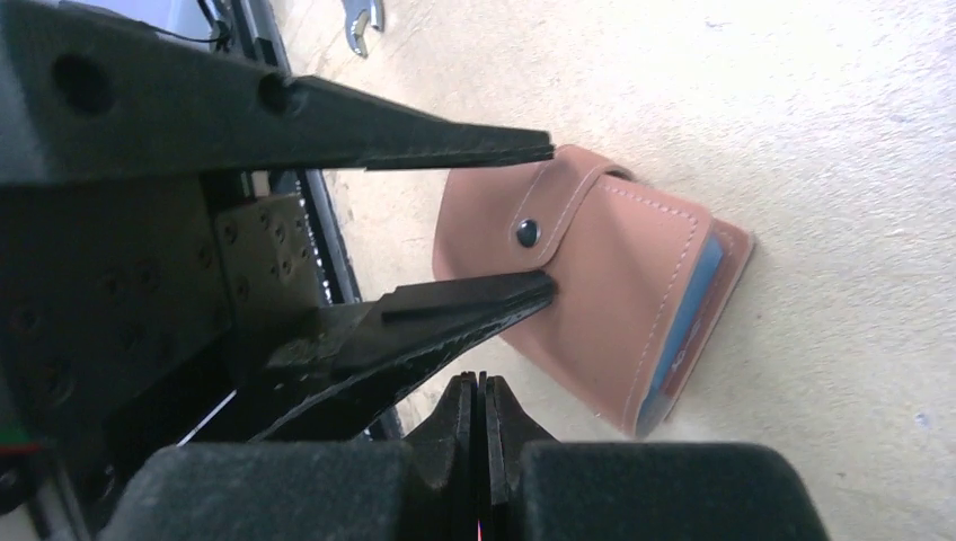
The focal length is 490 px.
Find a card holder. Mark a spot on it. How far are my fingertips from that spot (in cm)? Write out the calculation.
Where the fingertips would meet: at (480, 364), depth ≈ 14.8 cm
Card holder: at (559, 214), depth ≈ 15.5 cm
Forward = object depth - fingertip depth = 15.5 - 14.8 = 0.7 cm
Right of the fingertips ≈ 2.5 cm
Down from the fingertips ≈ -4.6 cm
Distance = sqrt(forward^2 + right^2 + down^2) = sqrt(0.7^2 + 2.5^2 + (-4.6)^2) = 5.3 cm
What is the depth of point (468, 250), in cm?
18.8
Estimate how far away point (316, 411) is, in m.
0.107
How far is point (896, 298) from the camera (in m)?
0.117
